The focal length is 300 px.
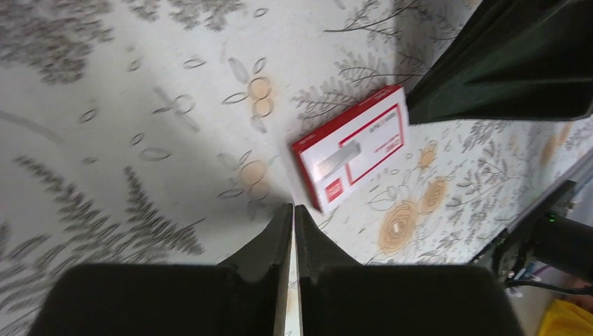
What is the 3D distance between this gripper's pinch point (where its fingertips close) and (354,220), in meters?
0.052

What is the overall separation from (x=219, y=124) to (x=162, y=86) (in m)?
0.025

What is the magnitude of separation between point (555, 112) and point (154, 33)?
17.7 cm

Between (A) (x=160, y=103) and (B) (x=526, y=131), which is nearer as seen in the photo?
(A) (x=160, y=103)

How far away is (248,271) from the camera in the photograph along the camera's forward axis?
0.229ft

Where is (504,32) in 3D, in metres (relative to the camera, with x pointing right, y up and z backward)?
(0.086, 0.058, -0.124)

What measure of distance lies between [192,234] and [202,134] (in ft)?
0.139

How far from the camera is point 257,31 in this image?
0.116 meters

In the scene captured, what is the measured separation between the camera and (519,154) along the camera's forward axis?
0.300 metres

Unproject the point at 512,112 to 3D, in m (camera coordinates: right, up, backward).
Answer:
(0.109, 0.030, -0.152)

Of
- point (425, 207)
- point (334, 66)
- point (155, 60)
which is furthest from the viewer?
point (425, 207)

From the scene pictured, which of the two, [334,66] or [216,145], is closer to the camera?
[216,145]

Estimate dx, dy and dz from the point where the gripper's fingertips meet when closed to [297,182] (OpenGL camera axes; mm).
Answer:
(2, 13, -1)

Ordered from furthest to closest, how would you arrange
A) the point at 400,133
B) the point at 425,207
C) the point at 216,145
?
the point at 425,207
the point at 400,133
the point at 216,145

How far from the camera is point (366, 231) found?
7.63 inches

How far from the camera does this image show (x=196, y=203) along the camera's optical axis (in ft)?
0.405

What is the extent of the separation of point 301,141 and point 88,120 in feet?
0.268

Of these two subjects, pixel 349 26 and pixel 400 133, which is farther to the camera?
pixel 400 133

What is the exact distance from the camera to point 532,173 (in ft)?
1.107

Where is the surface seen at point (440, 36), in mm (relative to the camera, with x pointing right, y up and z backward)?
(85, 80, -178)

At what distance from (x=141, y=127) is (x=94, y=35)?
30mm

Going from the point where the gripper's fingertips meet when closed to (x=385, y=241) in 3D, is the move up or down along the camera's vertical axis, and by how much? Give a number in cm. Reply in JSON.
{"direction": "down", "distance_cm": 3.1}

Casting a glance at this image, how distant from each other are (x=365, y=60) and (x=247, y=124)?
0.232 feet

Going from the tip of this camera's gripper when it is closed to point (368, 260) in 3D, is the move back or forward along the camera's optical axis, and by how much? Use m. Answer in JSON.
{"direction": "forward", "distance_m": 0.056}

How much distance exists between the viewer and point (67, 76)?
0.088 meters

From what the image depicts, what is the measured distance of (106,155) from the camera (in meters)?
0.100

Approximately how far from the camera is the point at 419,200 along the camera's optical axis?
219mm
